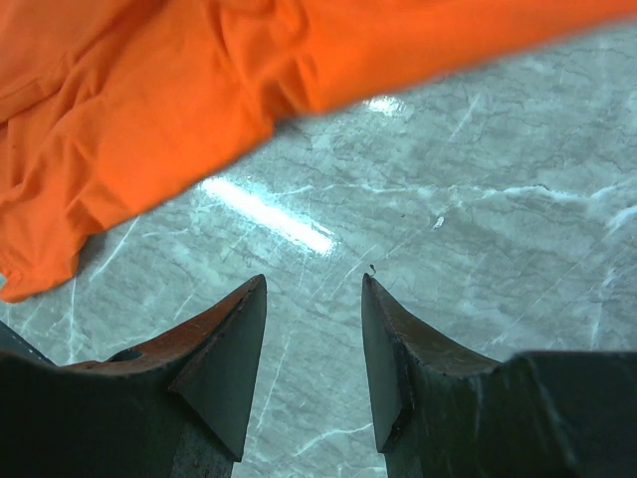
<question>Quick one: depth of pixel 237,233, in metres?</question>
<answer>0.279m</answer>
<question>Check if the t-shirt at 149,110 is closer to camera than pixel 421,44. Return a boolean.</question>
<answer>False</answer>
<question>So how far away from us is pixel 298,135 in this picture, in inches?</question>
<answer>10.0in</answer>
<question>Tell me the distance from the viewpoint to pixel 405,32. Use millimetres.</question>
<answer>205mm</answer>
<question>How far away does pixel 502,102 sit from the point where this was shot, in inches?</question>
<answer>8.3in</answer>
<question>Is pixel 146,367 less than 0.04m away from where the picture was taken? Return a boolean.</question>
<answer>False</answer>
